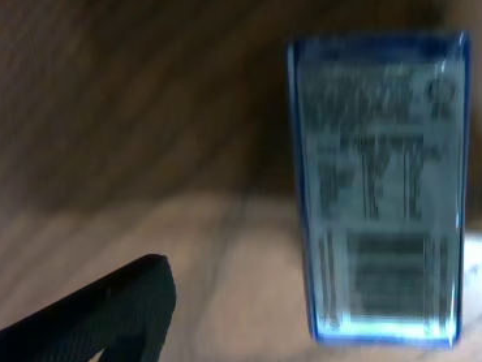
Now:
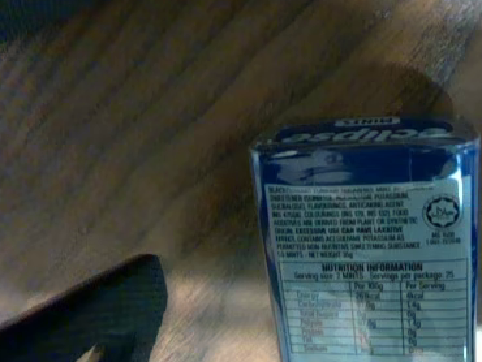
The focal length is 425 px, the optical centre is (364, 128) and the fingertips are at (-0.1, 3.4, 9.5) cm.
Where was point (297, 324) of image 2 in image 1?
[317, 192]
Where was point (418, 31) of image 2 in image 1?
out of view
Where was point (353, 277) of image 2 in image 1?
[366, 149]
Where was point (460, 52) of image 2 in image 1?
out of view
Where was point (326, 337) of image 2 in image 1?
[340, 203]
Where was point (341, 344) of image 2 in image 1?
[353, 210]
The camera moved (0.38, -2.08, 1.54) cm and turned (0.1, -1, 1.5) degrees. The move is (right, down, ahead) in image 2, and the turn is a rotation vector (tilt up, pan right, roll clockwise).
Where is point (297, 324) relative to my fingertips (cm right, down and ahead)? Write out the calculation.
Match in image 1: (317, 192)
Lens distortion: small
Without the rotation = (317, 192) rotated by (-0.1, 1, -1.5) degrees = (326, 194)
Shift in y = 194 − 324 = -130 px
Pixels from centre = 194 − 128 = 66 px
Depth = (focal length × move down − pixels from centre × move ahead) ÷ shift = (425 × (-2.08) − 66 × 1.54) ÷ (-130) = (-884 − 101.64) ÷ (-130) = -985.64 ÷ (-130) = 7.6 cm
Right of the camera = (x − centre x) × depth ÷ focal length = (297 − 364) × 7.6 ÷ 425 = -1.2 cm
Down from the camera = (y − centre y) × depth ÷ focal length = (324 − 128) × 7.6 ÷ 425 = 3.5 cm
Offset = (right, down, depth) − fingertips = (-1.2, 3.5, 7.6) − (-0.1, 3.4, 9.5) = (-1.1, 0.1, -1.9) cm
Is that point where the fingertips would close? yes
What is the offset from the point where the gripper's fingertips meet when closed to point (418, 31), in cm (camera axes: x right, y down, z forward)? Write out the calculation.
Match in image 1: out of view, so can't triangulate
Estimated depth ≈ 8.2 cm
Right of the camera = (x − centre x) × depth ÷ focal length = (418 − 364) × 8.2 ÷ 425 = 1.0 cm
Down from the camera = (y − centre y) × depth ÷ focal length = (31 − 128) × 8.2 ÷ 425 = -1.9 cm
Offset = (right, down, depth) − fingertips = (1.0, -1.9, 8.2) − (-0.1, 3.4, 9.5) = (1.1, -5.3, -1.3) cm
Is that point where the fingertips would close? no
